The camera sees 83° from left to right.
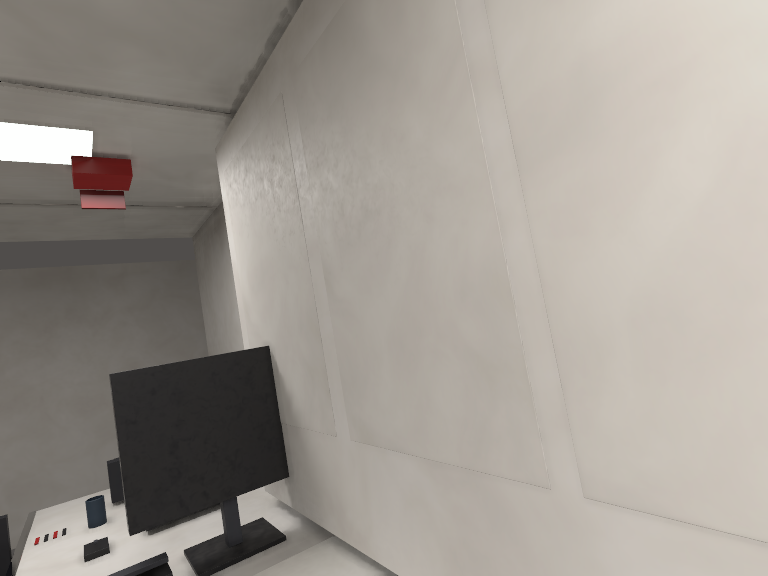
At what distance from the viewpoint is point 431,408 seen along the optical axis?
1.14m

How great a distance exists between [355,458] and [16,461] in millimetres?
4968

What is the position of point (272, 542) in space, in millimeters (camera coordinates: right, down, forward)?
(-474, 1082, 1838)

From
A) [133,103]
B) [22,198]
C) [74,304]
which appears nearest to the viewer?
[133,103]

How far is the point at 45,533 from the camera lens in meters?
2.46

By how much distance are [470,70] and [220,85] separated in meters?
1.61

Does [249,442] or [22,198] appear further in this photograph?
[22,198]

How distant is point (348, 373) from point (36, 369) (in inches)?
194.99

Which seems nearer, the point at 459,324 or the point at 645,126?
the point at 645,126

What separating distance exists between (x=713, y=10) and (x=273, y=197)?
1.57m

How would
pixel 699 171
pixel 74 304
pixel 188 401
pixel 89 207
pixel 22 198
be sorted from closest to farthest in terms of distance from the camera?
1. pixel 699 171
2. pixel 188 401
3. pixel 89 207
4. pixel 22 198
5. pixel 74 304

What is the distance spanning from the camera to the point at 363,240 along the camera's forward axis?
1.33m

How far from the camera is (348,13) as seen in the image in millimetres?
1281

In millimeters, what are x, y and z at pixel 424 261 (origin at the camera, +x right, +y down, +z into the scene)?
(104, -68, 1112)

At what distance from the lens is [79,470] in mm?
4806

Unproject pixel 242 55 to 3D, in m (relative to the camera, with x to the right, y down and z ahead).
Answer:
(-0.625, -1.027, 1.910)

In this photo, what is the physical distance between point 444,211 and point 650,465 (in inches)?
25.44

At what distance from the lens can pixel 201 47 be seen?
1815mm

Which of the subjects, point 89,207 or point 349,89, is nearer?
point 349,89

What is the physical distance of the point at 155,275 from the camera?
5.55 m

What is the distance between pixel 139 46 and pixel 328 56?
2.998 feet

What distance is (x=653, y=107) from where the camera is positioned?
25.86 inches

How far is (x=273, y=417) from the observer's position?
202.5 centimetres
